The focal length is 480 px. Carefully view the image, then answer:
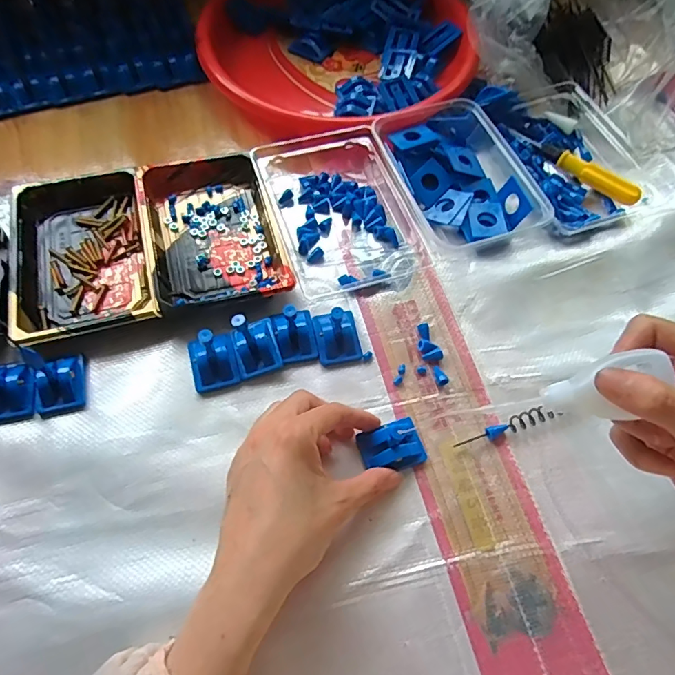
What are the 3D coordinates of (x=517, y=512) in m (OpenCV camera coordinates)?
(0.125, 0.121, 0.335)

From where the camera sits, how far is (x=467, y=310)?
1.350 feet

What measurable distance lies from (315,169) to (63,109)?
0.283m

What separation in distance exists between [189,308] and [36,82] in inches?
13.64

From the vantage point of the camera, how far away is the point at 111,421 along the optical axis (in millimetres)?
359

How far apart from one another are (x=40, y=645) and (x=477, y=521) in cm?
28.2

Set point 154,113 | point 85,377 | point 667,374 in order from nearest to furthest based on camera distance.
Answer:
1. point 667,374
2. point 85,377
3. point 154,113

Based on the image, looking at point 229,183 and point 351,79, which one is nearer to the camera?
point 229,183

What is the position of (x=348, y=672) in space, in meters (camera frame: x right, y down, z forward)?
(0.006, 0.199, 0.287)

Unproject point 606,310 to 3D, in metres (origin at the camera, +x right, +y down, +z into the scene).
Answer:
(0.231, -0.023, 0.416)

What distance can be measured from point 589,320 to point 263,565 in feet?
1.068

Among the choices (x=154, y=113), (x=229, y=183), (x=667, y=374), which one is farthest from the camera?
(x=154, y=113)

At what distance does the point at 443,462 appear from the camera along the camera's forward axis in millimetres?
349

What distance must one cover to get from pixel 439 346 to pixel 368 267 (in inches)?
3.79

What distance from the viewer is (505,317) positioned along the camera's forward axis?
1.343 ft

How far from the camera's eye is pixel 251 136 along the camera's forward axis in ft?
1.659

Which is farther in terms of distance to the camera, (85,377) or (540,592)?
(85,377)

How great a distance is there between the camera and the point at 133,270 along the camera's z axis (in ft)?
1.374

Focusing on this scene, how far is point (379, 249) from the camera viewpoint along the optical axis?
43.8cm

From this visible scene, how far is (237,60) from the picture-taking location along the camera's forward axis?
54.6cm

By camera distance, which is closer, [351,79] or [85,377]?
[85,377]

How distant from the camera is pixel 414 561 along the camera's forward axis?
12.50 inches

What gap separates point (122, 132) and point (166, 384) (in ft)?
0.979
